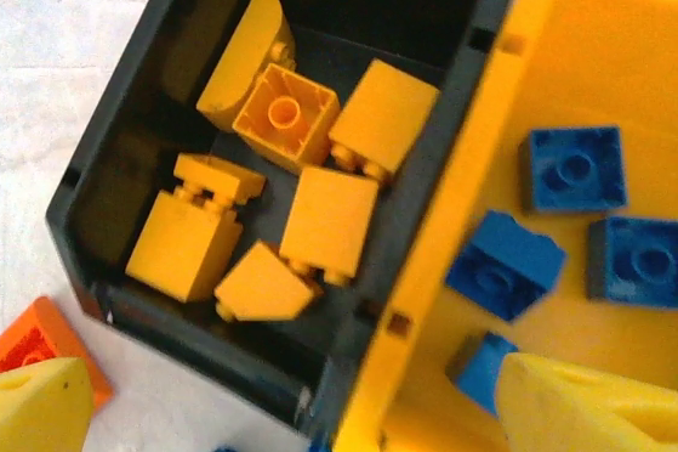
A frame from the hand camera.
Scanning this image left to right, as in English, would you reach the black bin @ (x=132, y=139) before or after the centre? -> Before
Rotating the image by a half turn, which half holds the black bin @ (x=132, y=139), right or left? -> Right
